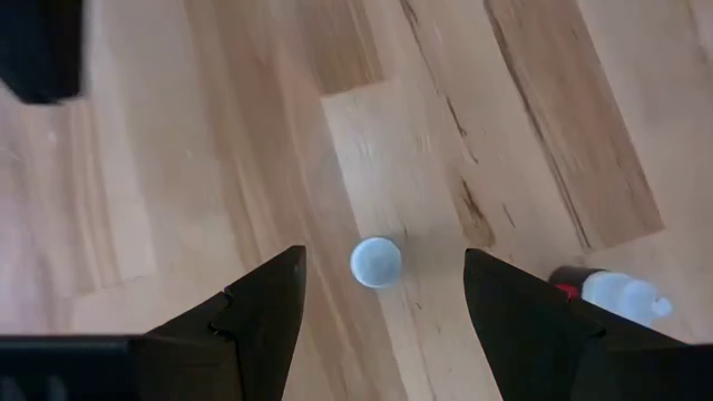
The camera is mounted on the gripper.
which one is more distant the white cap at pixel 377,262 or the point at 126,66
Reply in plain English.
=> Between the white cap at pixel 377,262 and the point at 126,66, the more distant from the lens is the point at 126,66.
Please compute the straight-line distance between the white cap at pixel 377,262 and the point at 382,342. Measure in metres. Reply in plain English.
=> Measured point to point, the white cap at pixel 377,262 and the point at 382,342 are 0.054 m apart.
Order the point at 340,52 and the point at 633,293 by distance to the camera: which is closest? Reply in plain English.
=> Looking at the point at 340,52 and the point at 633,293, the camera sits closer to the point at 633,293.
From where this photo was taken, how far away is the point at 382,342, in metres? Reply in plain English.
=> The camera is separated from the point at 382,342 by 0.154 m.
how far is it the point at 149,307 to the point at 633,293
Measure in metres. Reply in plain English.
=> Going straight from the point at 149,307 to the point at 633,293 covers 0.184 m.
